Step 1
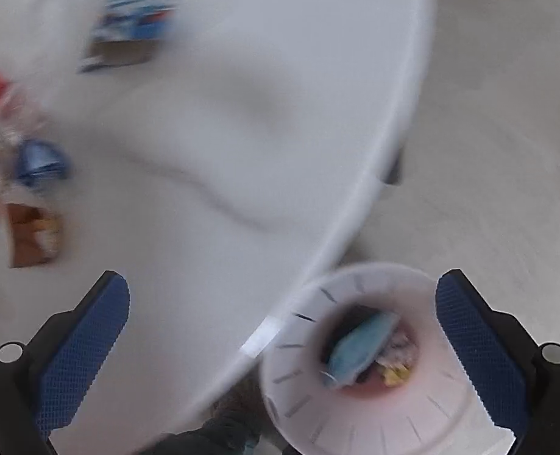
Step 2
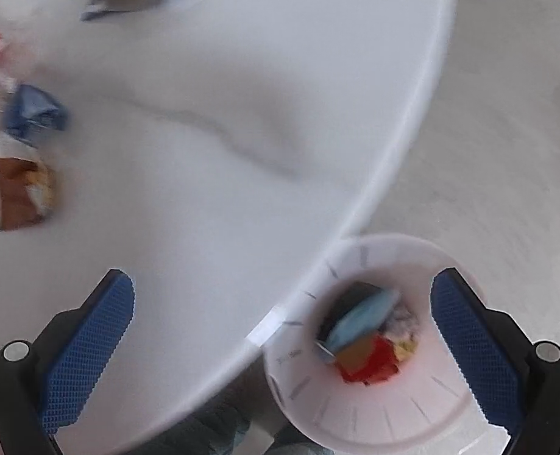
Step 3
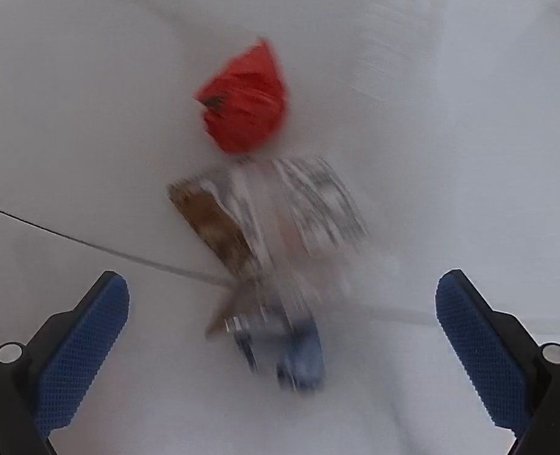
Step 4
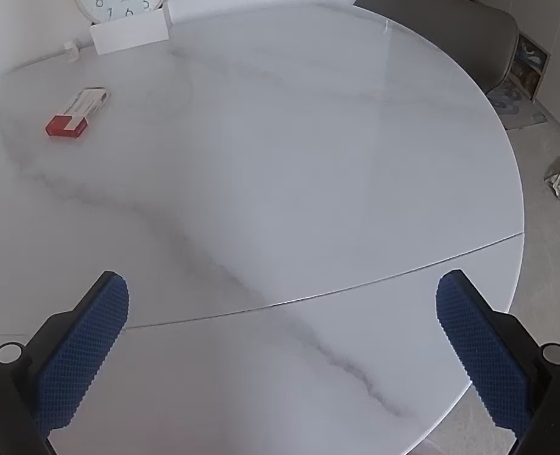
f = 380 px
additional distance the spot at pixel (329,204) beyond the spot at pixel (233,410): 5.6 in
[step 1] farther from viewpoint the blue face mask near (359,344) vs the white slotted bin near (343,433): the blue face mask
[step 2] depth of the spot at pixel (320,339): 22.9 in
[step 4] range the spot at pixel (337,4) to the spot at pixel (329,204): 27.5 in
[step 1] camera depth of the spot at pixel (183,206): 8.9 in
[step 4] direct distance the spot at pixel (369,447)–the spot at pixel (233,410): 5.4 in
